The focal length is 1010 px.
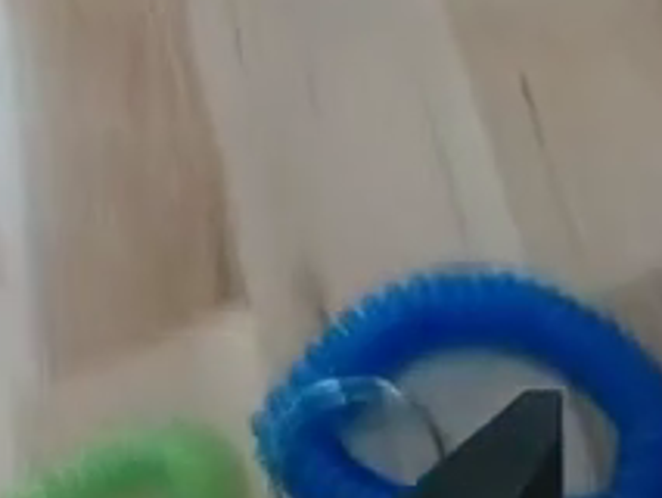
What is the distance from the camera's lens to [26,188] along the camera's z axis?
19.3cm

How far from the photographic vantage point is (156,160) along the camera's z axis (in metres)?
0.182

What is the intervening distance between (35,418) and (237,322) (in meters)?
0.038

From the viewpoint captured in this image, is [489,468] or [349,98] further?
[349,98]

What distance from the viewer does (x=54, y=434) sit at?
0.579 feet

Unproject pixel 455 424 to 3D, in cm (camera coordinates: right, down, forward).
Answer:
(1.8, 2.5, 14.5)

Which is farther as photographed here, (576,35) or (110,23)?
(110,23)

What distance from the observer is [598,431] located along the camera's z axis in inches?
5.28

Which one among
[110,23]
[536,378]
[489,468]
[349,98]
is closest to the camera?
[489,468]

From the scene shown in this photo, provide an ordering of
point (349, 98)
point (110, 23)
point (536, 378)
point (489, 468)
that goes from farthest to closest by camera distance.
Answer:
point (110, 23) > point (349, 98) > point (536, 378) > point (489, 468)

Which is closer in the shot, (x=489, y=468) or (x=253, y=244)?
(x=489, y=468)

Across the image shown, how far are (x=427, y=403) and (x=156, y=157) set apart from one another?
0.066m

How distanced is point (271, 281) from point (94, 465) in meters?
0.039

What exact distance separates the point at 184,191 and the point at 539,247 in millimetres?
62

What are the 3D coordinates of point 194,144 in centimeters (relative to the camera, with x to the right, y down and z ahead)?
(-2.1, -1.7, 17.9)

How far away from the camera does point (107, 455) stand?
169mm

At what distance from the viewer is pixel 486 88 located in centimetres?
15.7

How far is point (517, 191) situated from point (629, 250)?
2.0cm

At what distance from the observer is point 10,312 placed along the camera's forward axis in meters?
0.187

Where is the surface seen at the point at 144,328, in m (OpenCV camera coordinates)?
(-0.028, 0.013, 0.174)

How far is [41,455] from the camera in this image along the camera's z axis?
177 millimetres

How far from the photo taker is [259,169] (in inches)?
6.77

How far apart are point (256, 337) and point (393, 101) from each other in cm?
4.3
